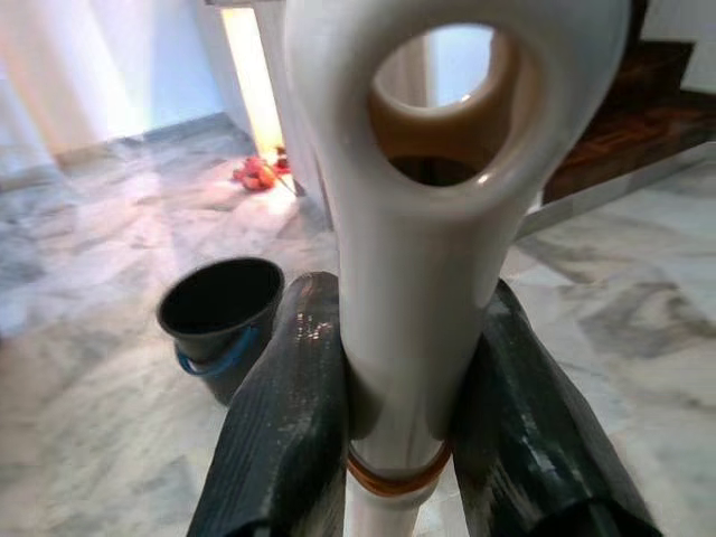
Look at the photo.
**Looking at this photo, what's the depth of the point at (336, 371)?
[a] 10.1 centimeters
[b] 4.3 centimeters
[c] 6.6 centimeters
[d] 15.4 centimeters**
[c]

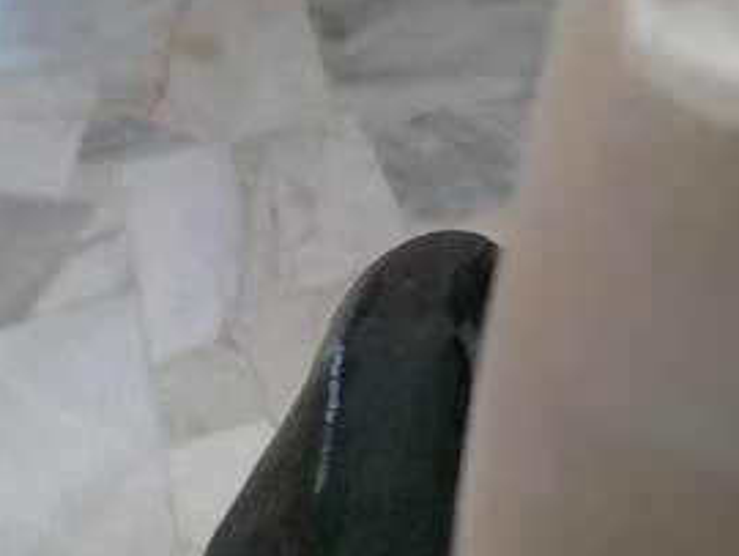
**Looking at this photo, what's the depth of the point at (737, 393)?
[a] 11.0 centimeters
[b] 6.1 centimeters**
[b]

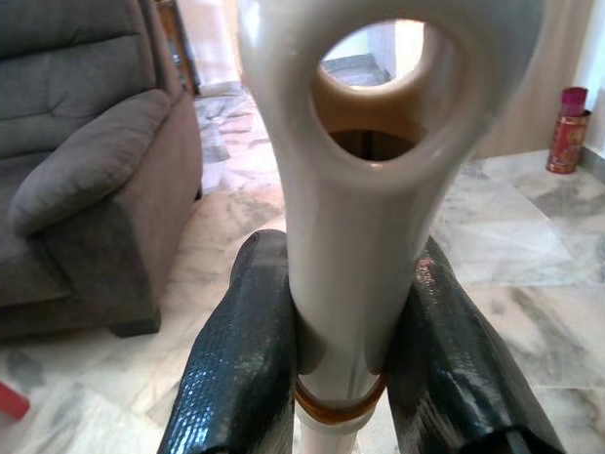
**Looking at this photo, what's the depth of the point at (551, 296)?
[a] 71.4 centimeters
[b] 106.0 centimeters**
[b]

